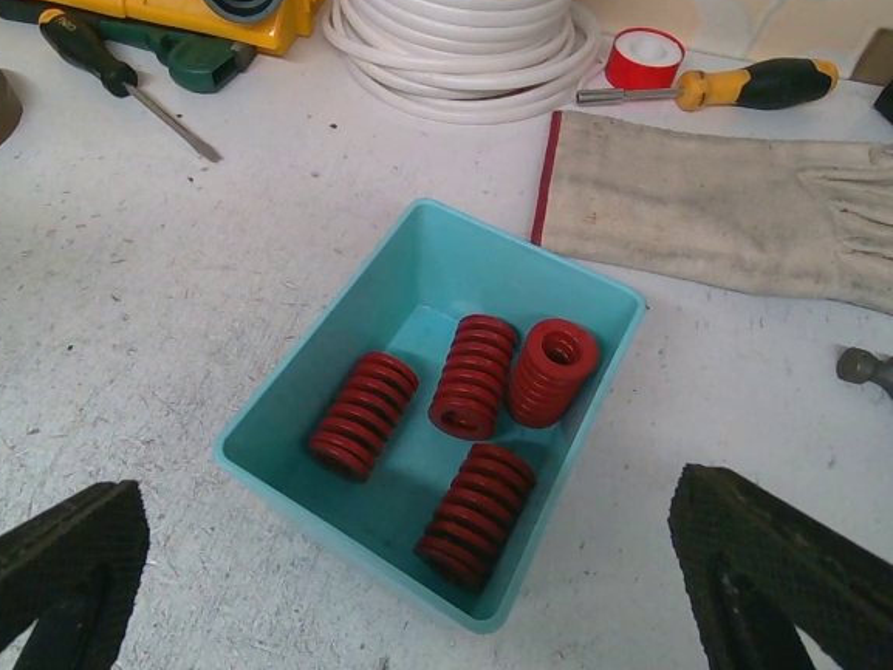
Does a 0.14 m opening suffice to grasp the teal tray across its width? yes
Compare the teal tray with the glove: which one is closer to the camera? teal tray
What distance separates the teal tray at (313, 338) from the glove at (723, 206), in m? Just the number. 0.255
